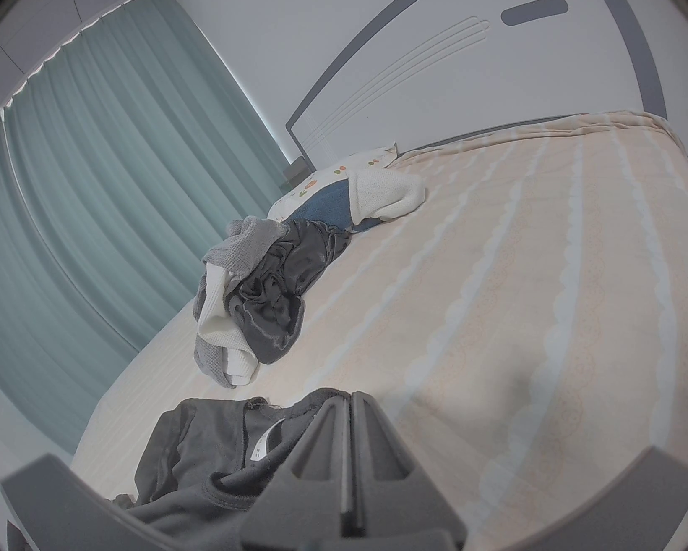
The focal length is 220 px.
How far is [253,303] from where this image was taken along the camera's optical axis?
0.256 meters

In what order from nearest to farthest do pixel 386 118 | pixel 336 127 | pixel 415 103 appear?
pixel 415 103 → pixel 386 118 → pixel 336 127

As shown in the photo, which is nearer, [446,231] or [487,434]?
[487,434]

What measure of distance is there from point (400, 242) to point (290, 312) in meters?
0.180

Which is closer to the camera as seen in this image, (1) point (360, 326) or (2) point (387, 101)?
(1) point (360, 326)

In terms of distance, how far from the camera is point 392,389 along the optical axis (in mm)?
140

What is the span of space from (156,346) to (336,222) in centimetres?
92.2

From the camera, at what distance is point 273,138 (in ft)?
4.554

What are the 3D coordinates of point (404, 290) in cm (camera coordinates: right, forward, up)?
(6.1, 21.5, -1.5)

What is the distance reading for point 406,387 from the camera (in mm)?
135

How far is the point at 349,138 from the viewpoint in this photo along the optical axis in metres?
0.848

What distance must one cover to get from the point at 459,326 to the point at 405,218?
0.785ft

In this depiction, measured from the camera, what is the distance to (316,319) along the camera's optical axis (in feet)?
0.857

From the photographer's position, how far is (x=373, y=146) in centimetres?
79.4

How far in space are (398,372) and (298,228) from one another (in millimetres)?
278

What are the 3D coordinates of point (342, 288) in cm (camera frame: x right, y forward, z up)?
(-0.2, 28.6, -1.7)

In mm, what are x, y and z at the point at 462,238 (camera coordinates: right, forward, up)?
(134, 228, 43)

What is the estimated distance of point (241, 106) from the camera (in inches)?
48.59

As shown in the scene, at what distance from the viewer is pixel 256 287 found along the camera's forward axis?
27.4 centimetres

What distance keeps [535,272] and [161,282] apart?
5.607 ft

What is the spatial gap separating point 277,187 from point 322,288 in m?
1.462

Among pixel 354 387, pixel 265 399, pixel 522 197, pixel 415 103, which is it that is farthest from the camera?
pixel 415 103

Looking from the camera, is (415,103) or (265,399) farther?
(415,103)
